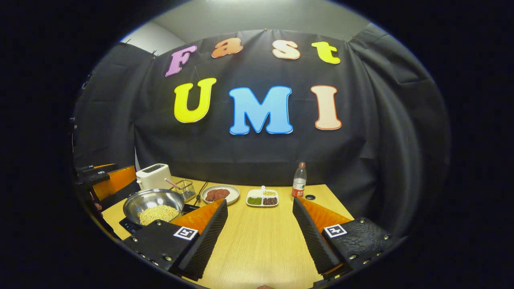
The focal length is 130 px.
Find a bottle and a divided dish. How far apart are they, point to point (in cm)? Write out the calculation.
Bottle: pixel (298, 185), depth ≈ 54.2 cm
Divided dish: pixel (262, 198), depth ≈ 59.1 cm
Difference across the image ≈ 18.4 cm
Depth difference = 59.1 − 54.2 = 4.9 cm
Total distance = √(difference across the image² + depth difference²) = √(18.4² + 4.9²) = 19.0 cm
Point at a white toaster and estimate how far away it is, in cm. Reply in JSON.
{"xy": [153, 176], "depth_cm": 51.2}
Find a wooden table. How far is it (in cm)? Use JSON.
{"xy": [265, 245], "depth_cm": 30.3}
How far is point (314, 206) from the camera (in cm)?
11.3
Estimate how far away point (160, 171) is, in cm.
57.5
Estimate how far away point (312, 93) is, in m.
0.643
